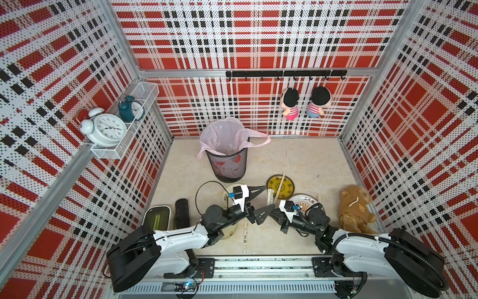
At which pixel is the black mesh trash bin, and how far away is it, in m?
(227, 168), 0.888 m
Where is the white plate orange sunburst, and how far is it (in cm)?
(304, 201), 93.4 cm
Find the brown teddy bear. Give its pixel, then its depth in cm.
(354, 215), 79.6 cm
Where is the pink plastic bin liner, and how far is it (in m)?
(228, 135), 0.960 m
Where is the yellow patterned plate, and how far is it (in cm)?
(287, 189), 98.3 cm
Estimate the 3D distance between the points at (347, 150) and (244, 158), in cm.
72.5
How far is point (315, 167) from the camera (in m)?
1.083
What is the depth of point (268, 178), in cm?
102.4
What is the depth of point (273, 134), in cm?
128.8
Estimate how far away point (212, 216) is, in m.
0.568
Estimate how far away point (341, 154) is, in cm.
113.6
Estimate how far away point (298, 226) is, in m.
0.677
